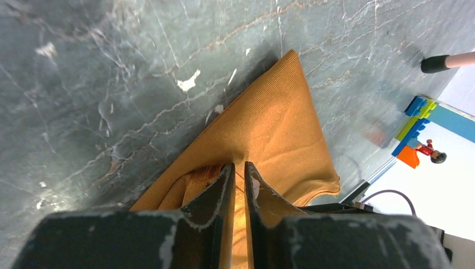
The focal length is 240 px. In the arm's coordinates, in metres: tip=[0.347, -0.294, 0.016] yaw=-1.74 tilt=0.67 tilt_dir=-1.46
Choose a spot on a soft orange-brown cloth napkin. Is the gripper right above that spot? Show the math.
Soft orange-brown cloth napkin: at (266, 133)
Where the gripper would land: (232, 160)
Gap right in the picture ~ 0.020 m
Gap up in the picture ~ 0.017 m
Picture right, in the arm's axes = (cos(yaw), sin(yaw)) = (cos(-1.74), sin(-1.74)) = (-0.168, -0.986)
Picture up, in the arm's axes = (-sin(yaw), cos(yaw)) = (0.986, -0.168)
Move = gap right * picture right + gap up * picture up = 0.020 * (-0.168, -0.986) + 0.017 * (0.986, -0.168) = (0.013, -0.023) m
New position = tip + move = (0.347, -0.294) + (0.013, -0.023) = (0.360, -0.317) m
Length of the move = sqrt(0.013**2 + (-0.023)**2) = 0.026 m
Lined up (within 0.02 m)? 0.026 >= 0.02, so no
